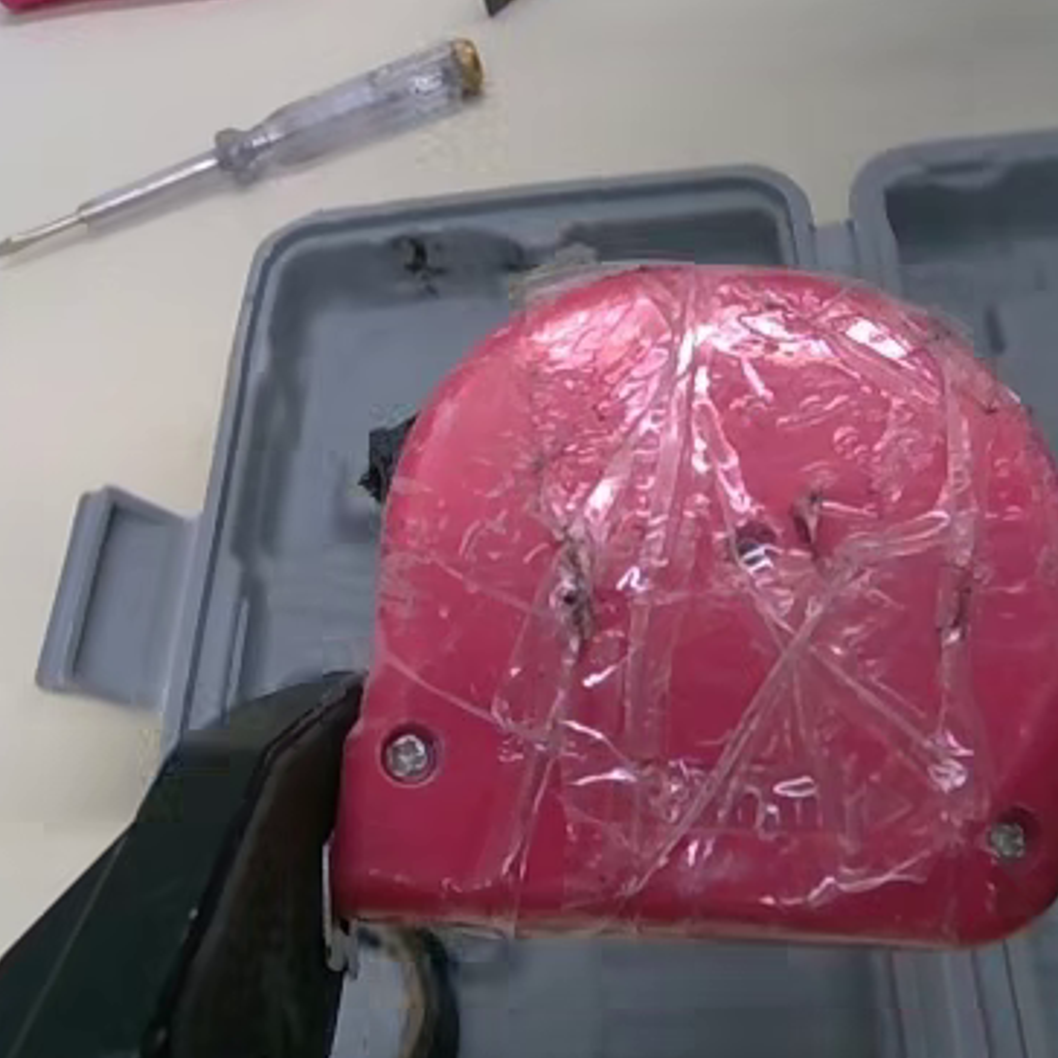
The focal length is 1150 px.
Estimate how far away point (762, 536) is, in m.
0.090
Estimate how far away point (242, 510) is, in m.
0.226
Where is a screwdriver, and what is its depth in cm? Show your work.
Pixel: (417, 88)
Edges: (74, 210), (480, 67)
Size in pixels = √((480 - 74)² + (210 - 67)²) = 430 px
True size ≈ 11.4 cm
Depth = focal length × true size / size in pixels = 1150 × 11.4 / 430 = 30.5 cm
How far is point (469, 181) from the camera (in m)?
0.283
